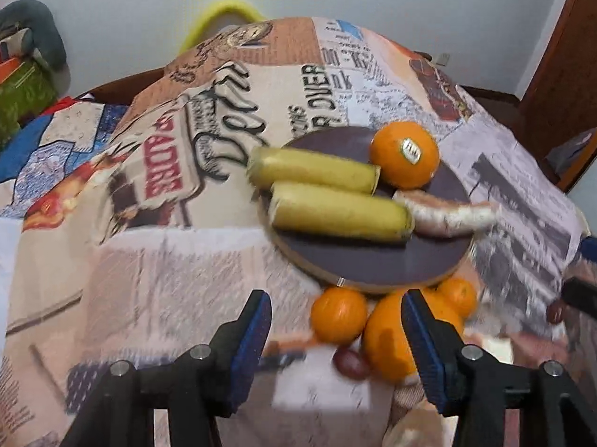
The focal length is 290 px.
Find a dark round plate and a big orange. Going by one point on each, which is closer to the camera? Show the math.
Dark round plate: pixel (366, 266), depth ~ 21.7 cm
Big orange: pixel (406, 153), depth ~ 23.9 cm
Compare the depths: 21.7 < 23.9
Closer: dark round plate
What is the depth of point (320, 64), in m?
0.442
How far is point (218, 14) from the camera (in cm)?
97.1
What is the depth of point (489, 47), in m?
1.514
